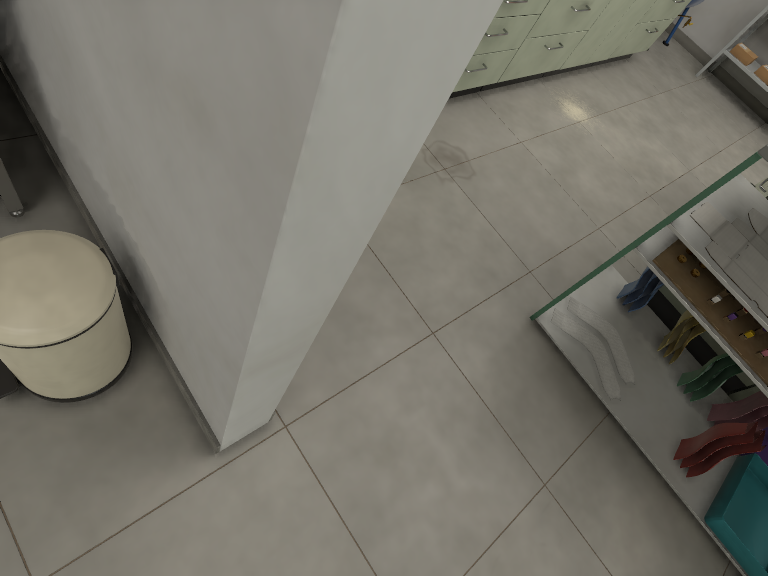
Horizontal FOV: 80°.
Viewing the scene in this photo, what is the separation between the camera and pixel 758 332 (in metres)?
1.320

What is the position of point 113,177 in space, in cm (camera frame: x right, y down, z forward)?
(-49.6, -20.3, 83.5)

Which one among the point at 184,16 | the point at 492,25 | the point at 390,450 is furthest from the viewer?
the point at 492,25

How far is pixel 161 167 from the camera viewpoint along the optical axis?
583 millimetres

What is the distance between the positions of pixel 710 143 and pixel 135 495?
3.840 m

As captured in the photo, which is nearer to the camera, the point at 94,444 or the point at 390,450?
the point at 94,444

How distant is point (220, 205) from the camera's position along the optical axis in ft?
1.560

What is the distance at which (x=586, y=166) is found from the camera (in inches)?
96.26

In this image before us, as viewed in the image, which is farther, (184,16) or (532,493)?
(532,493)

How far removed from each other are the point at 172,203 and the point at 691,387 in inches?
77.57

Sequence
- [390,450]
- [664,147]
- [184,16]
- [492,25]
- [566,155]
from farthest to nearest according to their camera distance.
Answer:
[664,147] > [566,155] > [492,25] > [390,450] > [184,16]

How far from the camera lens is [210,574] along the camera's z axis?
1024 millimetres

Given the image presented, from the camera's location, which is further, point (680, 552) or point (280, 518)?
point (680, 552)

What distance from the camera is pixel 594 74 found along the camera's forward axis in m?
3.061

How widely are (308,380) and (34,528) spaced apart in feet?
2.216

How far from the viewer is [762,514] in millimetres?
1628

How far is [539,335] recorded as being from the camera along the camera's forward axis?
1726mm

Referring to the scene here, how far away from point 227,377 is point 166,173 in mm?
347

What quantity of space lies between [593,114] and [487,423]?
219.5 cm

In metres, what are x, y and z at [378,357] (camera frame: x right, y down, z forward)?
(-0.017, 0.220, 1.441)

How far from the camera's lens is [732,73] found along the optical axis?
3813 millimetres

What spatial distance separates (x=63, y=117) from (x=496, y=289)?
142.3 cm

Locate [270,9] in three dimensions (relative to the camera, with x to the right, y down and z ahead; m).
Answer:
(-0.070, -0.171, 0.280)
